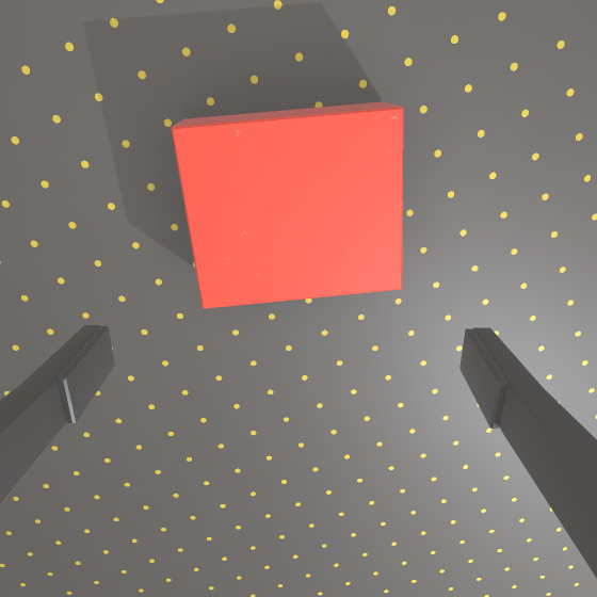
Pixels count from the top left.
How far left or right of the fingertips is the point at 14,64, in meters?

left: 0.128

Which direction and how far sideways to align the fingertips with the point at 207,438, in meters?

left: 0.058

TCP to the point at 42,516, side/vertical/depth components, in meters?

left: 0.172, then down: 0.206, then forward: 0.134

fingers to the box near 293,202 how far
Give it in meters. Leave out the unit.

0.106

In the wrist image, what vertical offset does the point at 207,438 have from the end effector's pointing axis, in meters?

down: 0.146

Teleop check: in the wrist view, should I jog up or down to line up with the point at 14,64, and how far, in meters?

up: 0.070

